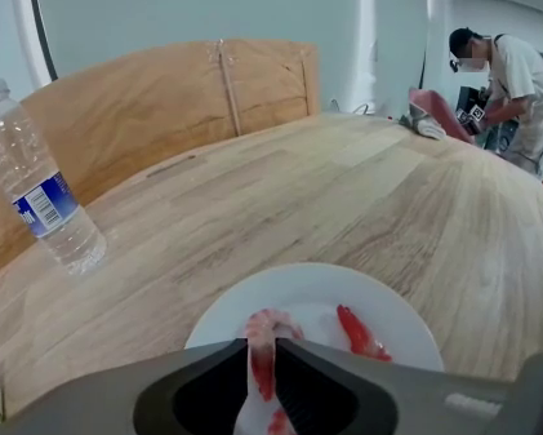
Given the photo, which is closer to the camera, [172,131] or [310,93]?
[172,131]

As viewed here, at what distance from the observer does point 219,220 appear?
0.732 feet

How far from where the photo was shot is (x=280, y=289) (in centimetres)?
13.2

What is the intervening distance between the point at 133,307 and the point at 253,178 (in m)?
0.233

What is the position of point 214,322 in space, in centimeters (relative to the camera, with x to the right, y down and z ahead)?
(-3.9, 7.0, 11.6)

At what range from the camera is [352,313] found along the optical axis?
11.1cm

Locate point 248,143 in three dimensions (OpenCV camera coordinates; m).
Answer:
(-0.055, -0.178, 0.461)

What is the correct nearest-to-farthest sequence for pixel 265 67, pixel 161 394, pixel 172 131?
pixel 161 394 → pixel 172 131 → pixel 265 67

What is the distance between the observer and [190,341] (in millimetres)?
106

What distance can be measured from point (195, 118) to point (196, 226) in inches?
15.58

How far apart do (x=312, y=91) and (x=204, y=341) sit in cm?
86.7

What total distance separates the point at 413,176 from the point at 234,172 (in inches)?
11.61

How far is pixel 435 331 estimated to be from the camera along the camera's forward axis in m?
0.097

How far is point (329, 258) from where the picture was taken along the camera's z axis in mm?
161

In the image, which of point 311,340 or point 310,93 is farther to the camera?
point 310,93

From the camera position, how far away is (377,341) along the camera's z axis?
0.095 m

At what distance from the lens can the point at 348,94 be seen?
1292 mm

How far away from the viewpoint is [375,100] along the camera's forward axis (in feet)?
5.084

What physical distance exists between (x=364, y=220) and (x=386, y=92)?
2.144 meters

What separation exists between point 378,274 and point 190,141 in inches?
20.75

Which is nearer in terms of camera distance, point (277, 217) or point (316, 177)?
point (277, 217)

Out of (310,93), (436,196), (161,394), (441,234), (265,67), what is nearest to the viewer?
(161,394)

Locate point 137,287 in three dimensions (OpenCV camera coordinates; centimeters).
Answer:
(-12.7, 6.3, 15.4)
